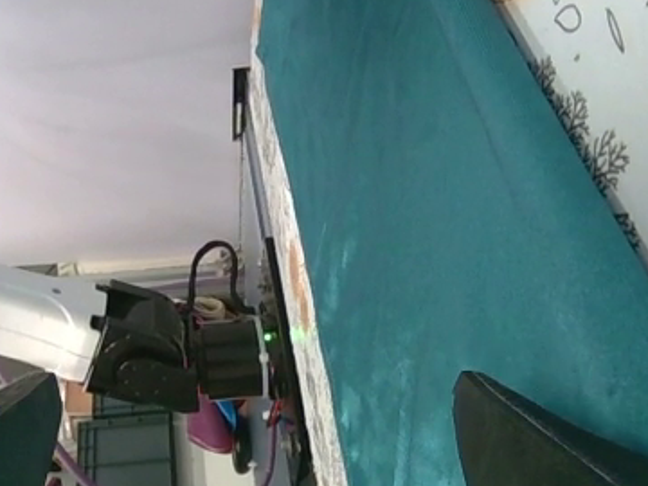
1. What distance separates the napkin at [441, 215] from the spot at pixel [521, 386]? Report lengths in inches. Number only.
2.3
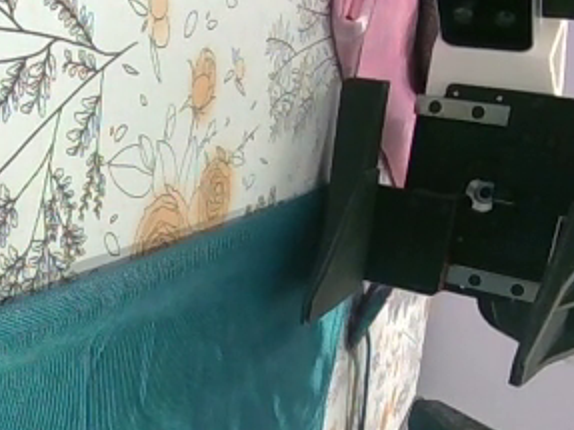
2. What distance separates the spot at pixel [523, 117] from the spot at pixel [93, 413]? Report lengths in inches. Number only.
9.8
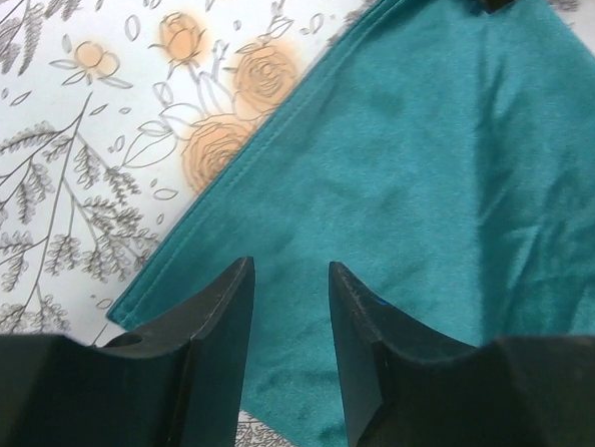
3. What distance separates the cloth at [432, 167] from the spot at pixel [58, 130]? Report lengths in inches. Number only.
6.6
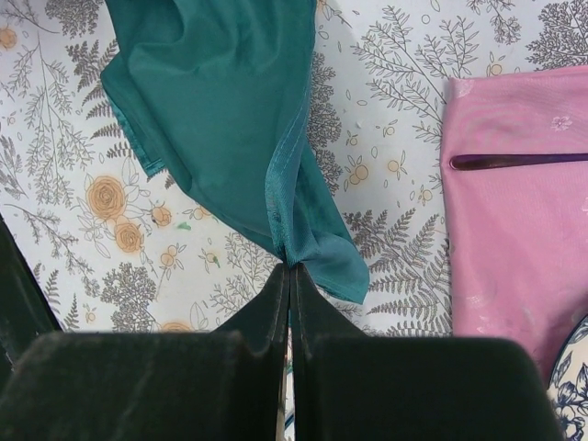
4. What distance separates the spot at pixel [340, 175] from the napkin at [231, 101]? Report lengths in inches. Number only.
4.0
